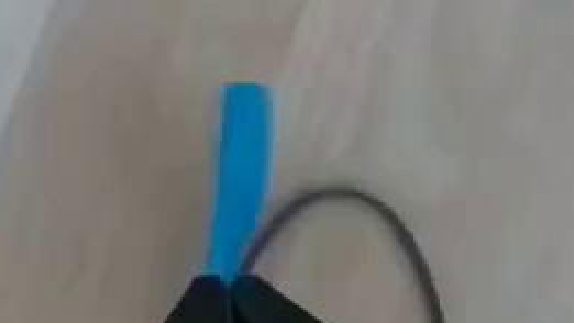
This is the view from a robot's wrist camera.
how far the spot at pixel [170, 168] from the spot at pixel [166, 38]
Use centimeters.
2.6 cm.
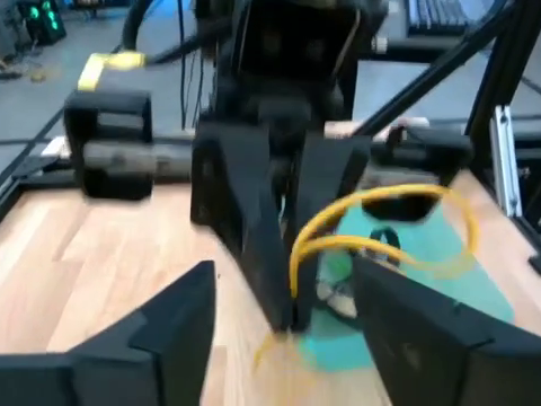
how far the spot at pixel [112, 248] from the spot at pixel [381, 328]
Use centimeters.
44.7 cm.
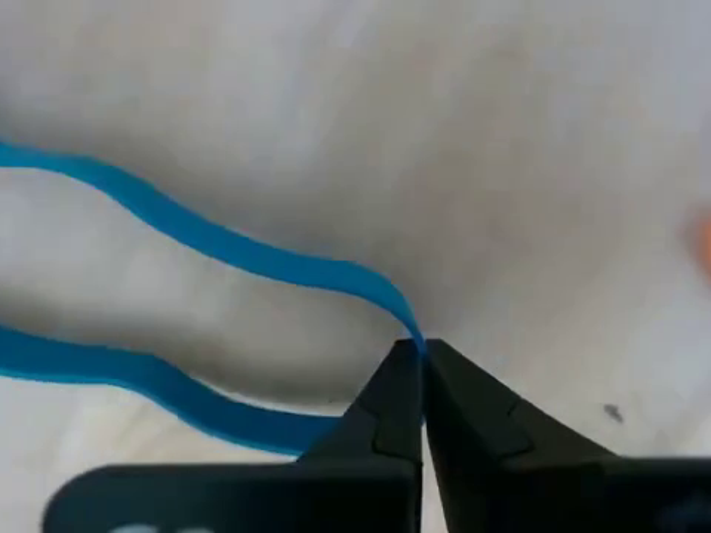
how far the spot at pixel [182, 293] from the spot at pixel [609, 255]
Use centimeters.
9.8 cm.
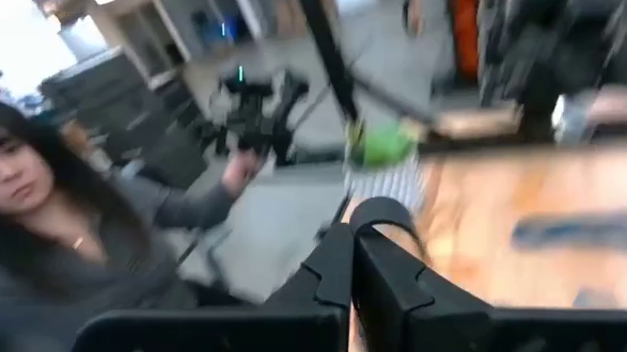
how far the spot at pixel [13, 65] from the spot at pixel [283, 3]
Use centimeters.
373.0 cm.
